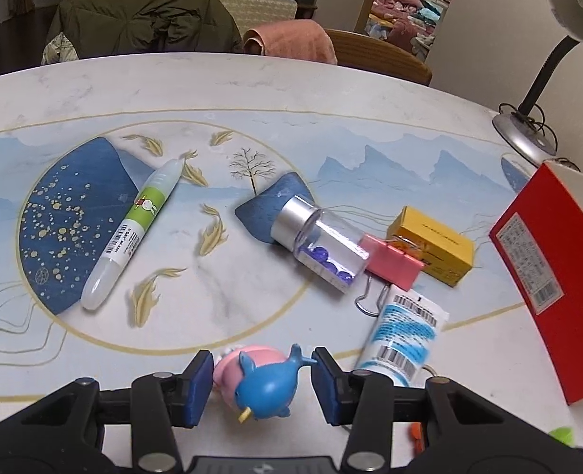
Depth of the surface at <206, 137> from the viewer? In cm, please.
33.8 cm or so.
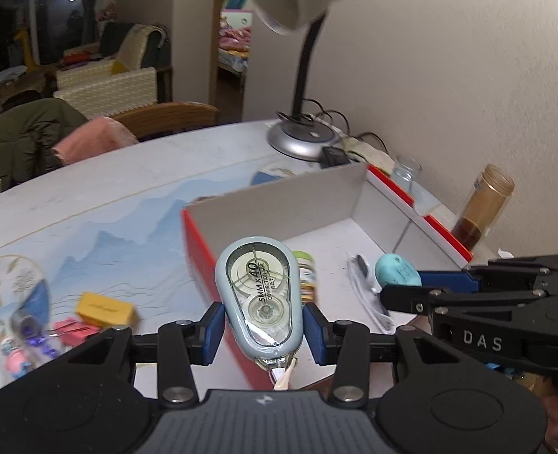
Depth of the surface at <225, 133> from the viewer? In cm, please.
65.4 cm or so.
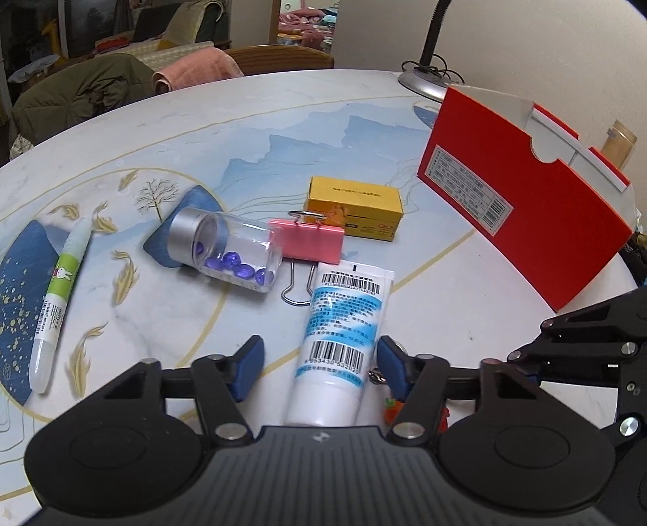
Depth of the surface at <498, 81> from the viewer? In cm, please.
60.0 cm or so.
